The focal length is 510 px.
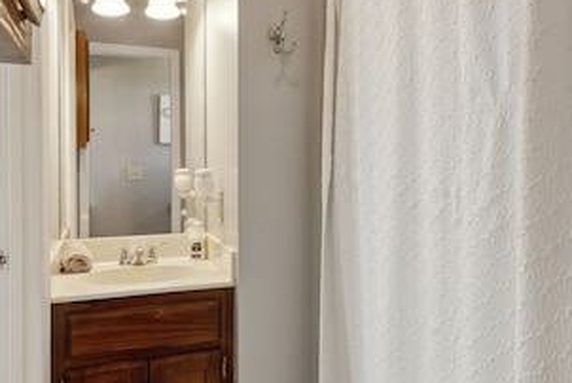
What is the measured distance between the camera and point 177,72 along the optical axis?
2536mm

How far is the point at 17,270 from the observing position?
1604 mm

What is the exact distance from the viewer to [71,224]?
2.42 meters

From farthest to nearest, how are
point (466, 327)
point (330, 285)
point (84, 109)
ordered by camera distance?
point (84, 109)
point (330, 285)
point (466, 327)

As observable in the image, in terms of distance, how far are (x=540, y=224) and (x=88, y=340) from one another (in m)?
1.56

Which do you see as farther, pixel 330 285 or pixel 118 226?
pixel 118 226

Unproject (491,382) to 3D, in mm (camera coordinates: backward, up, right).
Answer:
(-1092, -414, 454)

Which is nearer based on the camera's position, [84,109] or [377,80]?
[377,80]

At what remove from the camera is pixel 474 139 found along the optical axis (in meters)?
1.11

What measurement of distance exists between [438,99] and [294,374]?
124 cm

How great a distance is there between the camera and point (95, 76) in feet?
8.01

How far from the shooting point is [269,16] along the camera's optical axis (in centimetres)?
190

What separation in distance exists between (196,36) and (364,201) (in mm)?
1326

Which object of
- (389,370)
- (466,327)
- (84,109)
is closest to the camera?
(466,327)

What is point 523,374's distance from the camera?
91 cm

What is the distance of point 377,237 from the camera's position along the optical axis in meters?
1.52

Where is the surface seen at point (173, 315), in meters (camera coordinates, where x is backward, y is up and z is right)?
(-1.94, -0.45, -0.39)

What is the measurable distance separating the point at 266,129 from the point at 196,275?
661 millimetres

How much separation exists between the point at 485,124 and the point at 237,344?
4.20 ft

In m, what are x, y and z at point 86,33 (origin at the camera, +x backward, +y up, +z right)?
(-2.40, 0.72, -0.88)

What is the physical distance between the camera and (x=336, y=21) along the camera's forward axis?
70.8 inches

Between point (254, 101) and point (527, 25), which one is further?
point (254, 101)

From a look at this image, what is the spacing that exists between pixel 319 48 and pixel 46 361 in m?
1.40
